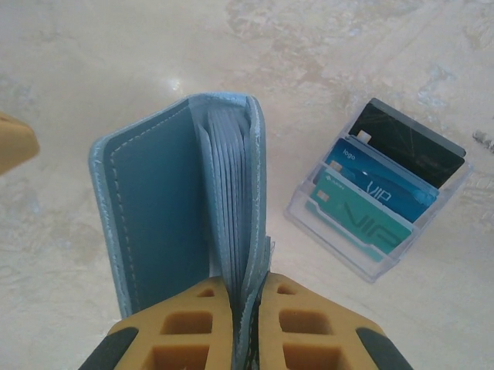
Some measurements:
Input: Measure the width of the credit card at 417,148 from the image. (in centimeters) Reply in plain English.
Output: Side to side, the width of the credit card at 417,148 is about 3.6cm.
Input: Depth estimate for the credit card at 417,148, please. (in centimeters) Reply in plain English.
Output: From the viewpoint of this photo, the credit card at 417,148 is 25.1cm away.
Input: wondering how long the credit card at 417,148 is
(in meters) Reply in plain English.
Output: The estimate for the length of the credit card at 417,148 is 0.088m.
